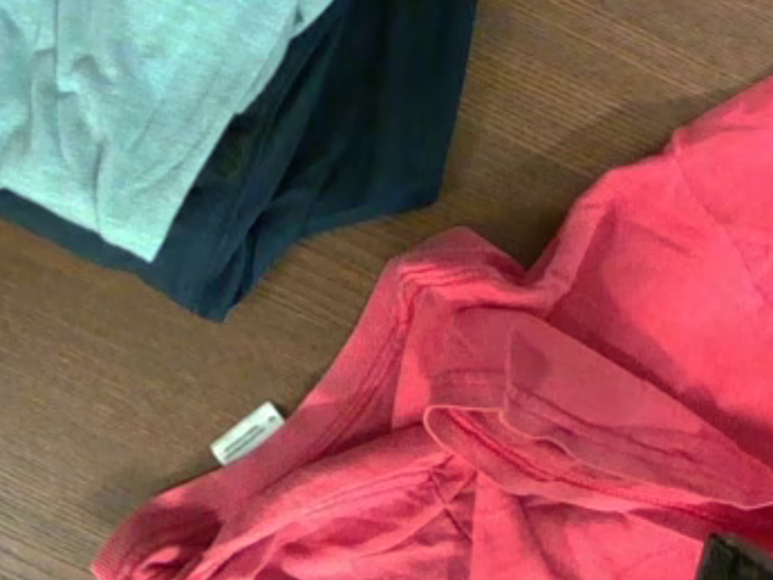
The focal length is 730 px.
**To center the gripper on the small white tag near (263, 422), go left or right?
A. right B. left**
B

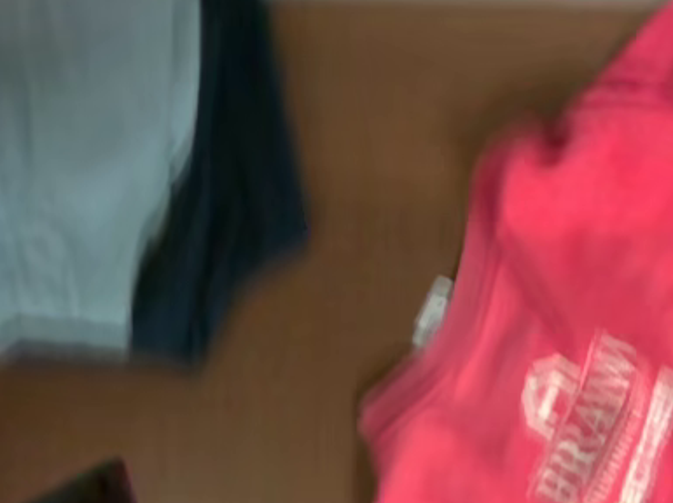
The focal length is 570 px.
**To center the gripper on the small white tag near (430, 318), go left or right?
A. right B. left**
A

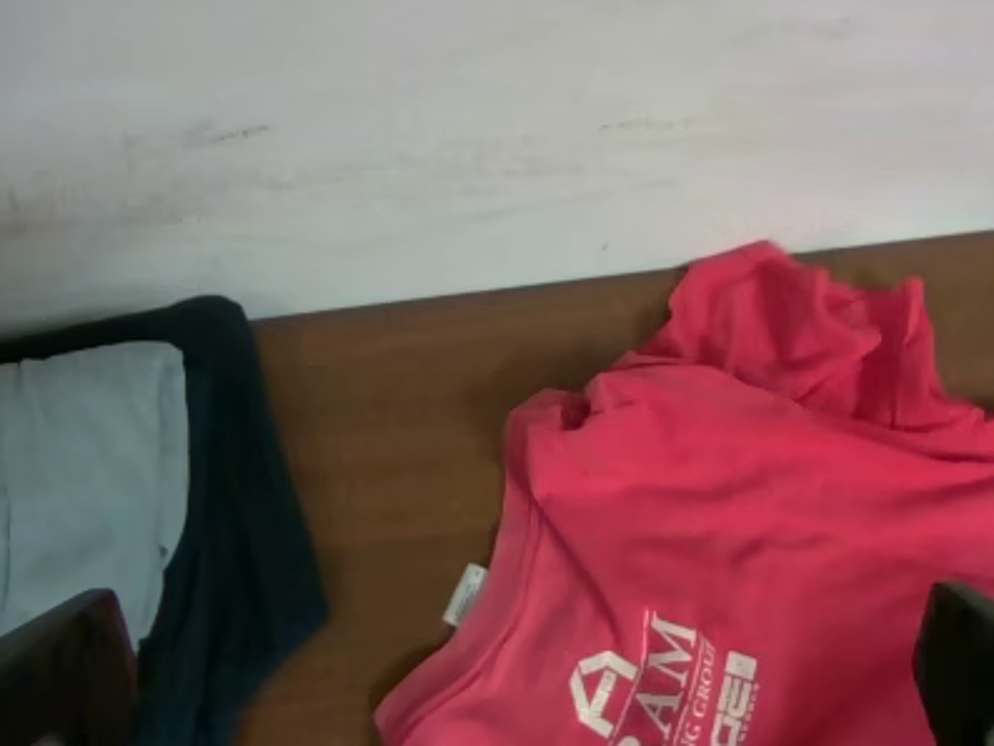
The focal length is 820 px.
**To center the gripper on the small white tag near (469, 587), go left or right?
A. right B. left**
B

